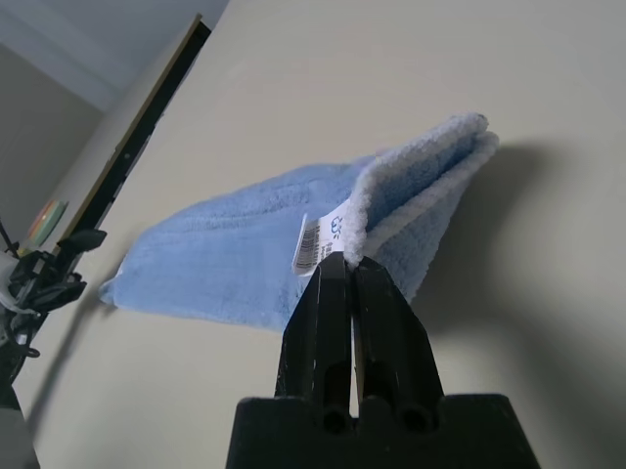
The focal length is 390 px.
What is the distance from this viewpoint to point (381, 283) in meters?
0.102

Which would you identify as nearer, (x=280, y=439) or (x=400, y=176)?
(x=280, y=439)

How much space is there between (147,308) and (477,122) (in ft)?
1.097

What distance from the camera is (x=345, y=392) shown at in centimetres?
8.0

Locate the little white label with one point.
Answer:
(315, 243)

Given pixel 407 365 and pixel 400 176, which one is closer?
pixel 407 365

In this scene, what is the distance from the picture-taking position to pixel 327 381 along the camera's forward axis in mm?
77

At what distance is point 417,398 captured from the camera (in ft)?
0.235

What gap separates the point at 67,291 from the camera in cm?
48.6

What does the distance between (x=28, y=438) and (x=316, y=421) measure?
1.770 ft

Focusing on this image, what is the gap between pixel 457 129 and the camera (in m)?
0.156

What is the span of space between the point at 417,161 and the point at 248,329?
0.158m

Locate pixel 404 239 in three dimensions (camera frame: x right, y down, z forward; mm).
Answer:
(36, 1, 143)

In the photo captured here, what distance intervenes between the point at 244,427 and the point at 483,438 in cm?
3.7

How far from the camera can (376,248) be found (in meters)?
0.134

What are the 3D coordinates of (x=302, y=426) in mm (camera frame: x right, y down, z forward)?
(-1, 31, 62)

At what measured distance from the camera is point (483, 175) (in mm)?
190

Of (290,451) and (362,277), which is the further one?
(362,277)
